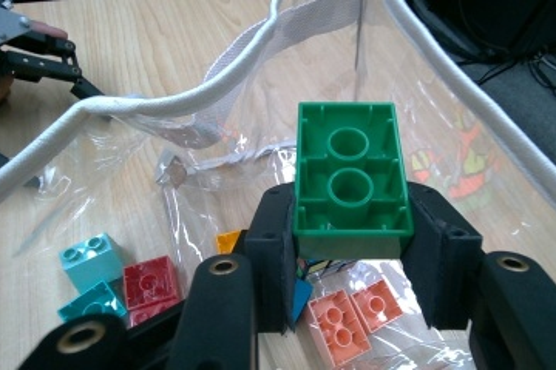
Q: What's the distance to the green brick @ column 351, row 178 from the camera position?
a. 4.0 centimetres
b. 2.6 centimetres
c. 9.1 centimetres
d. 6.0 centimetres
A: c.
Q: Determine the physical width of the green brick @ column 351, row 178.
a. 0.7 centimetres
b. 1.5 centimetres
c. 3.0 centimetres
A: c.
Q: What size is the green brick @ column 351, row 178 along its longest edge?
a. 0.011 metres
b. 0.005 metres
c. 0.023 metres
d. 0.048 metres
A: d.
